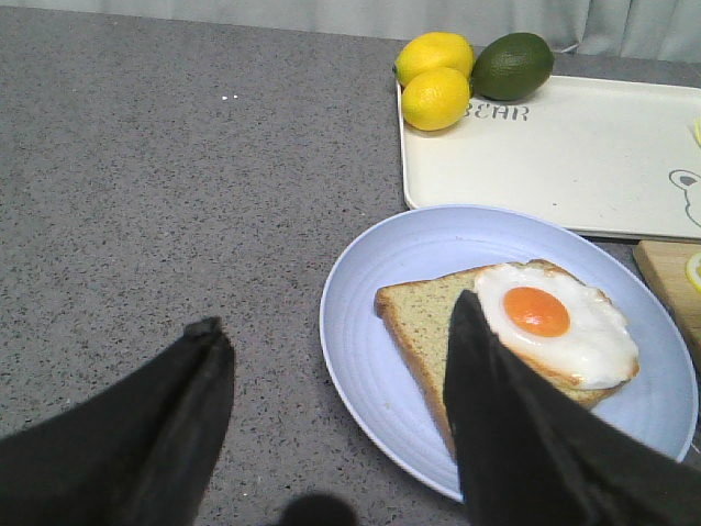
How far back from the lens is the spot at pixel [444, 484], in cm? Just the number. 27
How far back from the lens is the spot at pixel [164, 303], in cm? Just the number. 36
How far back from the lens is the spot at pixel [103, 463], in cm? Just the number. 7
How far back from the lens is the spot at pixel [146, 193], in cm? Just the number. 44
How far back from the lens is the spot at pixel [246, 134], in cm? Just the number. 51
